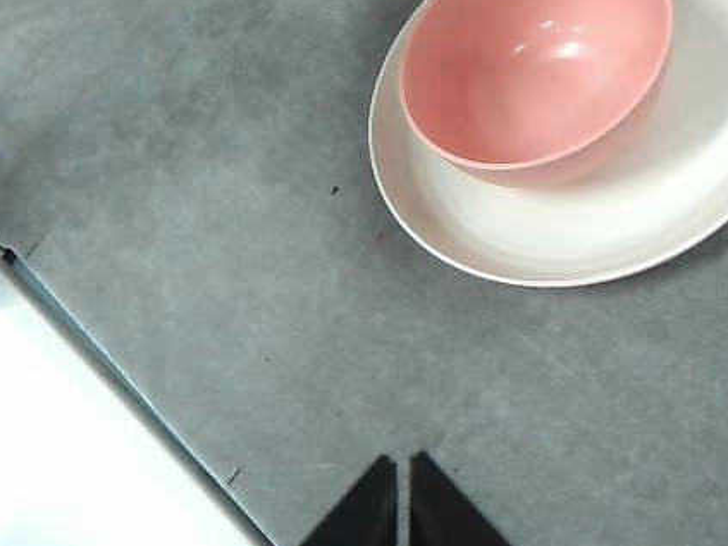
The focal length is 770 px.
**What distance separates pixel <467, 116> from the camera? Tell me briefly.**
In this image, the depth of pixel <467, 116> is roughly 15 inches.

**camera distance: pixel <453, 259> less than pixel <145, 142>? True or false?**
True.

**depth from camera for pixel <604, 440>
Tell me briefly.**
The distance from the camera to pixel <604, 440> is 12 inches.

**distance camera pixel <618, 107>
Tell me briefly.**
Pixel <618, 107> has a depth from the camera of 14 inches.

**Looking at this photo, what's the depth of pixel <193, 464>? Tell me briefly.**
Seen from the camera, pixel <193, 464> lies at a depth of 16 inches.

